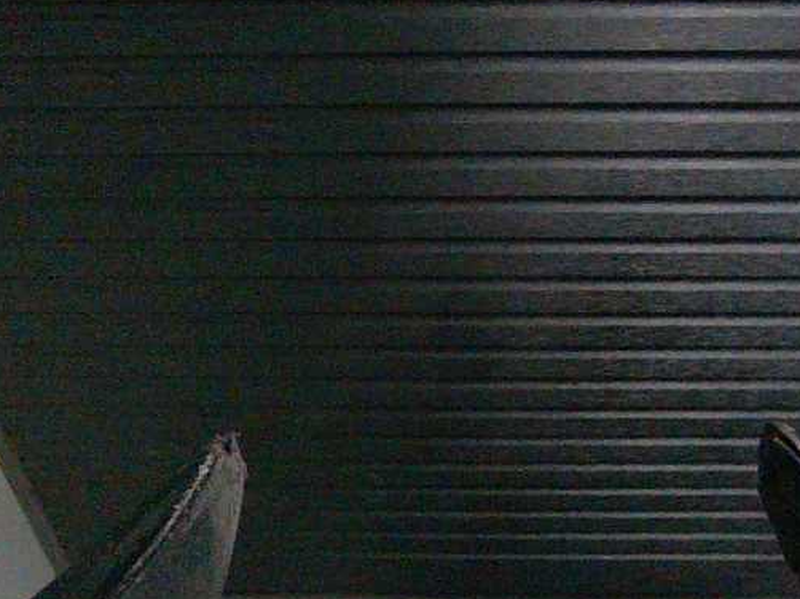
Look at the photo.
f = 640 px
The straight-line distance between the gripper tips and the checkout @ (x=442, y=225) is 9.2 inches.
